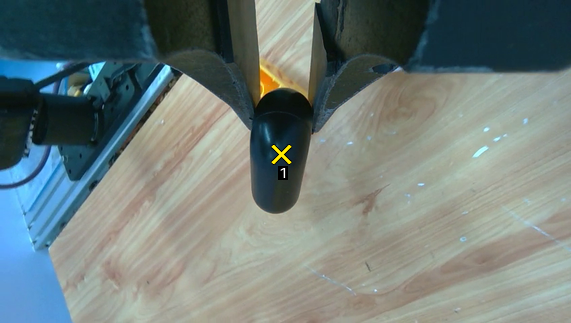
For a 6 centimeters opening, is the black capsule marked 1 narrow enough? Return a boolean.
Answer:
true
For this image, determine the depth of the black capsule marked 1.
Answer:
approximately 10.9 centimeters
